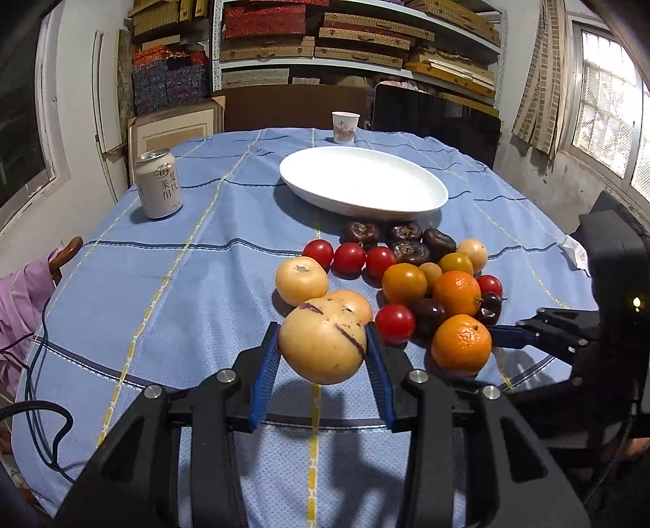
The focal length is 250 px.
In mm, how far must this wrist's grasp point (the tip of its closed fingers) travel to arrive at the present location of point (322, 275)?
75

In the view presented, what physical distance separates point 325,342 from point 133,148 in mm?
1701

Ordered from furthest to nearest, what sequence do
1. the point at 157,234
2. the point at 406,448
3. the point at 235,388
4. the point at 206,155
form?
1. the point at 206,155
2. the point at 157,234
3. the point at 406,448
4. the point at 235,388

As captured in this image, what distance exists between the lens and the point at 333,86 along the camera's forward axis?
45.84 inches

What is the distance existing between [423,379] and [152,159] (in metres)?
0.358

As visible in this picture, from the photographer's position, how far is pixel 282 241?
0.271 meters

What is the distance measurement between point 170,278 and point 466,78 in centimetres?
188.3

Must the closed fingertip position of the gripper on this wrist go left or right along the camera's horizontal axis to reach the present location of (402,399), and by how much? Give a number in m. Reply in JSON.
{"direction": "right", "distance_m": 0.025}

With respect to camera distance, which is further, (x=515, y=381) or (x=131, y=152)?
(x=131, y=152)

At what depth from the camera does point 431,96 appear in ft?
3.725

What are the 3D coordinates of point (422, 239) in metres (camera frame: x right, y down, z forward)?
(0.114, -0.032, 0.266)

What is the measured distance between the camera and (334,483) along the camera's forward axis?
0.335ft

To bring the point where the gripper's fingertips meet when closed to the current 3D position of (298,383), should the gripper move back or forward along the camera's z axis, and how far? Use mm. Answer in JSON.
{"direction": "forward", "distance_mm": 24}

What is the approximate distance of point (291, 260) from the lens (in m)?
0.202

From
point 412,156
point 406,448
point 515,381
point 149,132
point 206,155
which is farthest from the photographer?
point 149,132

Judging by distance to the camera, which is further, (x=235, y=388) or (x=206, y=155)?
(x=206, y=155)

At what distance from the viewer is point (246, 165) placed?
44.6 cm

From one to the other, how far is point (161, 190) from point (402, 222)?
31.3 centimetres

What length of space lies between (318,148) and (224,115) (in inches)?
44.77

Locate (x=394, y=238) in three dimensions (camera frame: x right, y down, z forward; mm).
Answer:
(81, -33, 268)

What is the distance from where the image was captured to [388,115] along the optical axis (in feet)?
3.998

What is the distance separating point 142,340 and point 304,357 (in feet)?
0.510

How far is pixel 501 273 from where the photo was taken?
25.1 cm

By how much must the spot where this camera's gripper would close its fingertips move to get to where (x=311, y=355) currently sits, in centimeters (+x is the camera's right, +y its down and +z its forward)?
(-0.4, 0.1, -3.2)

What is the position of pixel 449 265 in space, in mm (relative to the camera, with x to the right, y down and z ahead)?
(121, -2, 215)

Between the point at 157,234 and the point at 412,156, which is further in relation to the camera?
the point at 412,156

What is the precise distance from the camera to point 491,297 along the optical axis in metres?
0.185
